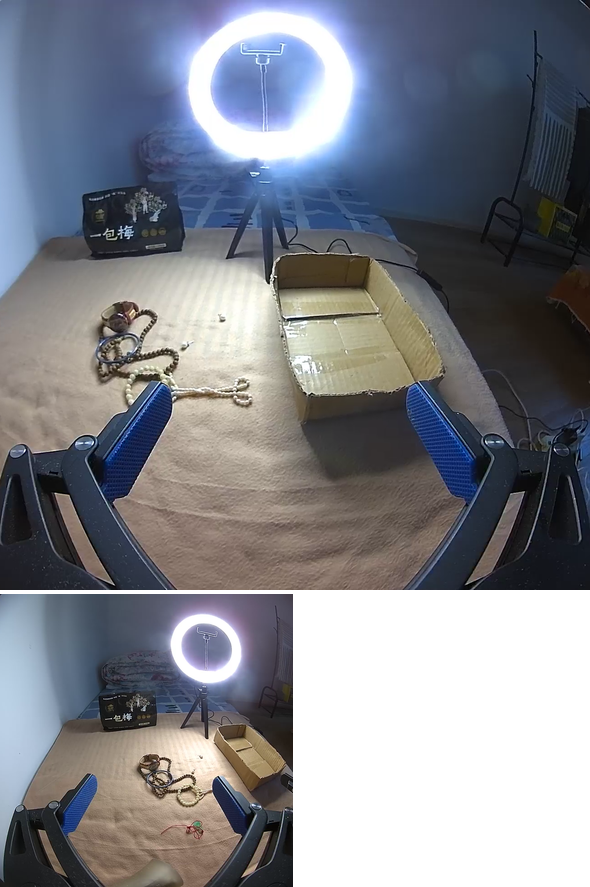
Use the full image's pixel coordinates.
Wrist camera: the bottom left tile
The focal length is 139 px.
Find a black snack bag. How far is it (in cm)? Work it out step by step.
Pixel: (129, 711)
Endpoints: (99, 714), (156, 707)
Apparent size = √((156 − 99)² + (714 − 707)²) = 57 px
Physical size ≈ 23.7 cm
Distance = focal length × physical size ÷ apparent size = 139 × 23.7 ÷ 57 = 57.8 cm
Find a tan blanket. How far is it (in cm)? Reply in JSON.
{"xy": [112, 751], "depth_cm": 46.6}
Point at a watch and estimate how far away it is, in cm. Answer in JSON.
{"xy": [150, 763], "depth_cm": 39.4}
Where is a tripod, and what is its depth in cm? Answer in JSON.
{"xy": [204, 693], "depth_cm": 48.9}
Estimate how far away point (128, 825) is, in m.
0.262
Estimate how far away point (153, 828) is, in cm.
25.6
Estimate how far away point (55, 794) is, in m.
0.306
